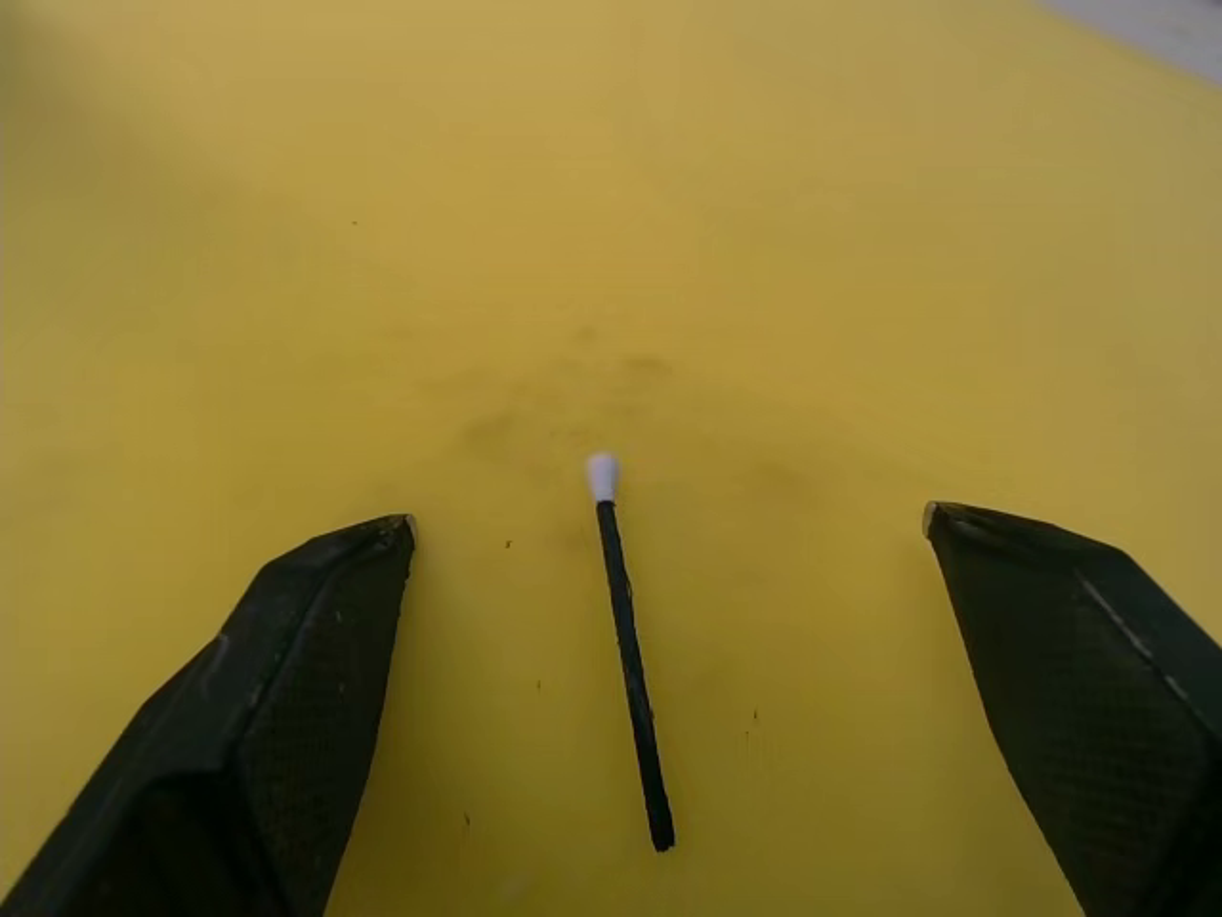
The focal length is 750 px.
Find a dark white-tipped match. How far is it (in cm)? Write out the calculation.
Location: (629, 650)
Edges: (599, 453), (661, 851)
Apparent span = sqrt((661 - 599)^2 + (851 - 453)^2) = 403 px
Physical span: about 5.5 cm
Distance = focal length * physical span / apparent span = 750 * 5.5 / 403 = 10.2 cm
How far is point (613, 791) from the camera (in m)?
0.090
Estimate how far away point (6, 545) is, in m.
0.091
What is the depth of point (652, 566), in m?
0.108
